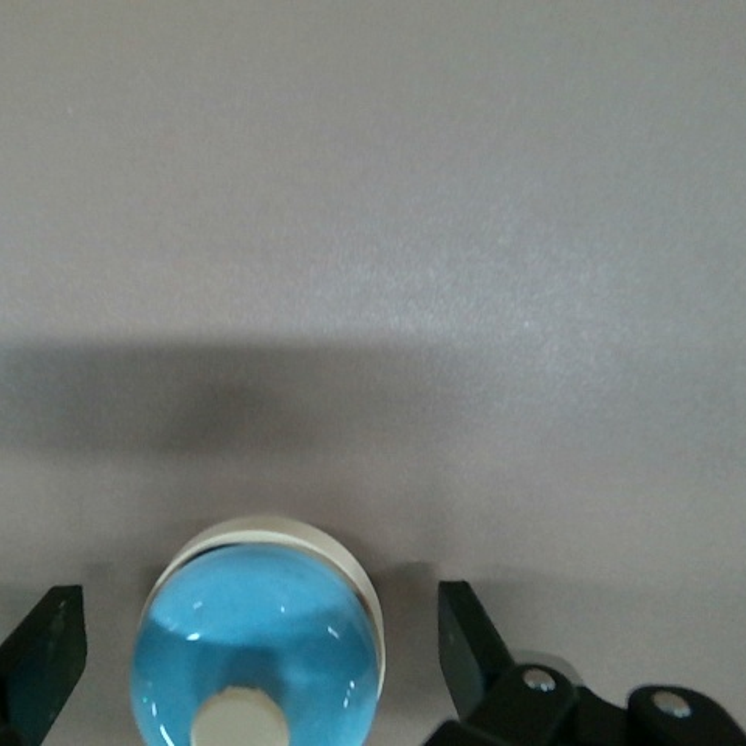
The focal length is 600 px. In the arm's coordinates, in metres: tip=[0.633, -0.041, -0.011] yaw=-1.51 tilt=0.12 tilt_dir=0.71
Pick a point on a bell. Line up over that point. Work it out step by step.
Bell: at (258, 653)
Where the gripper would land: (260, 594)
Error right in the picture ≈ 0.004 m
Error up in the picture ≈ 0.002 m
Picture right, in the arm's axes = (cos(yaw), sin(yaw)) = (cos(-1.51), sin(-1.51)) = (0.061, -0.998)
Picture up, in the arm's axes = (-sin(yaw), cos(yaw)) = (0.998, 0.061)
Move = error right × picture right + error up × picture up = 0.004 × (0.061, -0.998) + 0.002 × (0.998, 0.061) = (0.002, -0.004) m
Target = tip + move = (0.633, -0.041) + (0.002, -0.004) = (0.635, -0.045) m
Distance to move = √(0.002² + (-0.004)²) = 0.004 m
Lined up before moving (within 0.02 m)? 0.004 < 0.02, so yes
